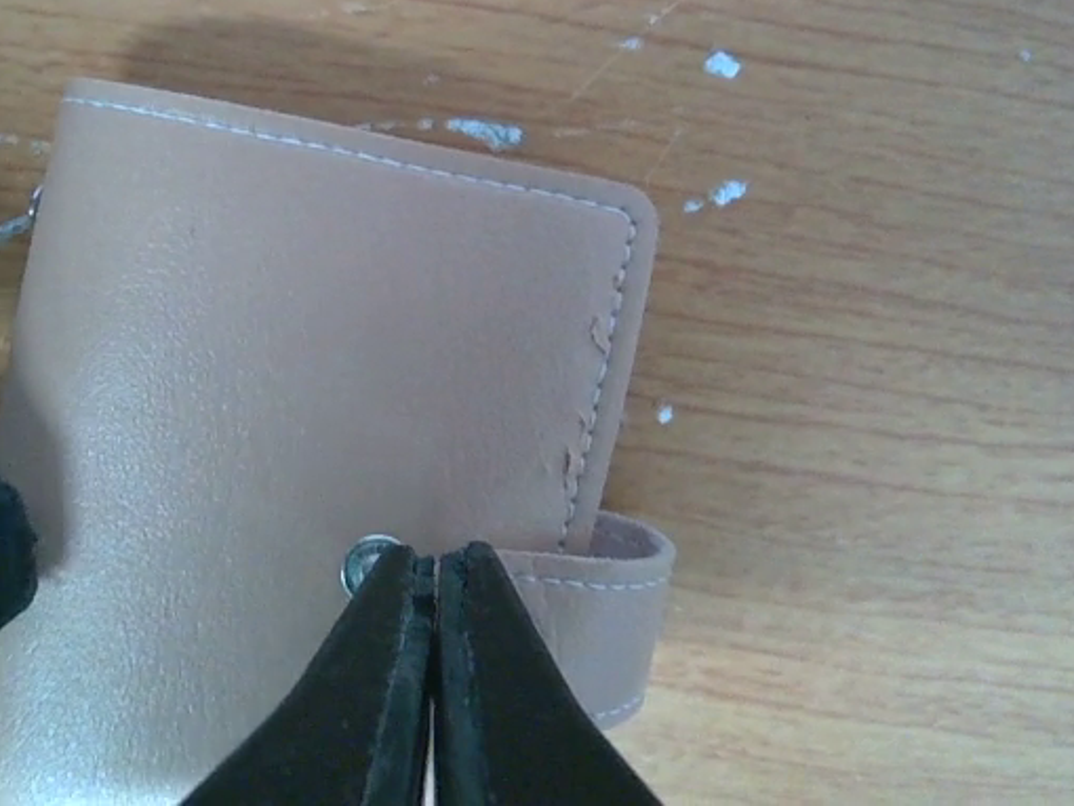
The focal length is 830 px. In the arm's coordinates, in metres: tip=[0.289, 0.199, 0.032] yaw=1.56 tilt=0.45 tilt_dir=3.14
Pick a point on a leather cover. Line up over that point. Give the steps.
Leather cover: pixel (304, 337)
Going straight down, the gripper lands at: (447, 517)
Offset right in the picture ~ -0.016 m
Offset up in the picture ~ 0.028 m
Picture right, in the arm's axes = (cos(yaw), sin(yaw)) = (cos(1.56), sin(1.56)) = (0.011, 1.000)
Picture up, in the arm's axes = (-sin(yaw), cos(yaw)) = (-1.000, 0.011)
Move = offset right * picture right + offset up * picture up = -0.016 * (0.011, 1.000) + 0.028 * (-1.000, 0.011) = (-0.028, -0.016) m
Goal = tip + move = (0.289, 0.199) + (-0.028, -0.016) = (0.261, 0.183) m
Length of the move = sqrt((-0.028)**2 + (-0.016)**2) = 0.032 m
Lined up before the move (within 0.02 m)? 0.032 >= 0.02, so no
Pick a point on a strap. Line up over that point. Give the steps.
Strap: pixel (594, 605)
Going straight down, the gripper lands at: (447, 517)
Offset right in the picture ~ 0.017 m
Offset up in the picture ~ -0.004 m
Picture right, in the arm's axes = (cos(yaw), sin(yaw)) = (cos(1.56), sin(1.56)) = (0.011, 1.000)
Picture up, in the arm's axes = (-sin(yaw), cos(yaw)) = (-1.000, 0.011)
Move = offset right * picture right + offset up * picture up = 0.017 * (0.011, 1.000) + (-0.004) * (-1.000, 0.011) = (0.004, 0.017) m
Goal = tip + move = (0.289, 0.199) + (0.004, 0.017) = (0.293, 0.216) m
Length of the move = sqrt(0.004**2 + 0.017**2) = 0.017 m
Lined up before the move (within 0.02 m)? 0.017 < 0.02, so yes
